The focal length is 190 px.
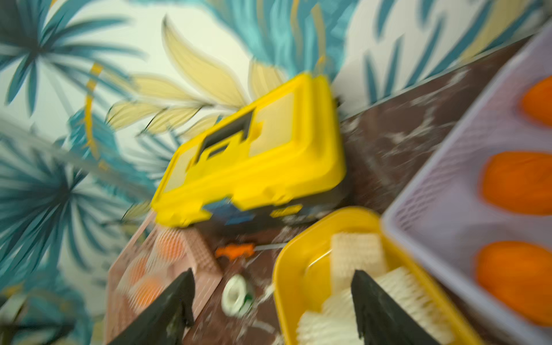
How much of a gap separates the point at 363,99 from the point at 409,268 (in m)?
0.344

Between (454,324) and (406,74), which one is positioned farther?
(406,74)

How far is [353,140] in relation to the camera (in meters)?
0.394

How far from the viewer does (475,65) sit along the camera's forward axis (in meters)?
0.326

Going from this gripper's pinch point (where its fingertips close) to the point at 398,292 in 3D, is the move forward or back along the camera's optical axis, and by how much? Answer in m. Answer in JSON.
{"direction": "forward", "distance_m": 0.083}

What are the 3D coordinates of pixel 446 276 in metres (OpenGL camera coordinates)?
(0.147, -0.083, -0.163)

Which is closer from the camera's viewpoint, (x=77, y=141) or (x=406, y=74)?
(x=406, y=74)

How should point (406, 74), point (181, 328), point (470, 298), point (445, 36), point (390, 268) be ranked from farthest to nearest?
point (406, 74) > point (445, 36) > point (390, 268) > point (470, 298) > point (181, 328)

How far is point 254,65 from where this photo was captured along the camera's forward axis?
0.396 m

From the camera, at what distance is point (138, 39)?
37.4cm

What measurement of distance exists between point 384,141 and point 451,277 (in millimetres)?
239

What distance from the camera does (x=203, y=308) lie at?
15.73 inches

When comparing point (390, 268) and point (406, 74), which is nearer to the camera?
point (390, 268)

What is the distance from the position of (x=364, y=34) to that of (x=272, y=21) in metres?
0.164

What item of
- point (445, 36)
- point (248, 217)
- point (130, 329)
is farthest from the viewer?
point (445, 36)

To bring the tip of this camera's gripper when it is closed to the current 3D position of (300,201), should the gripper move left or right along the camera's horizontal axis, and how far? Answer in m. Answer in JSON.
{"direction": "right", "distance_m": 0.036}

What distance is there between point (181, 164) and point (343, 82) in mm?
365

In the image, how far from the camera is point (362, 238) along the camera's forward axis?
25.6 cm

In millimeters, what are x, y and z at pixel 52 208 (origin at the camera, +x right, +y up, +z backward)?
(-650, -107, -576)

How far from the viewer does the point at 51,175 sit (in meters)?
0.594

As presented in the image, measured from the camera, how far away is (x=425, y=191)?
22.8 cm

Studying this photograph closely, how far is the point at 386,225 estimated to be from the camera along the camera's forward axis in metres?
0.207

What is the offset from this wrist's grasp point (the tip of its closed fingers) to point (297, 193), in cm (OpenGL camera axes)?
(3.0, 2.5, -13.4)

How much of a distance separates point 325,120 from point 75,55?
53.2 cm

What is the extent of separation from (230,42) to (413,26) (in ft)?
1.053

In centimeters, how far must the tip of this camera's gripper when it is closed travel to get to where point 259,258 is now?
30.8

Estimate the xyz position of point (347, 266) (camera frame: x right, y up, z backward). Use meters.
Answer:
(0.099, -0.117, -0.252)
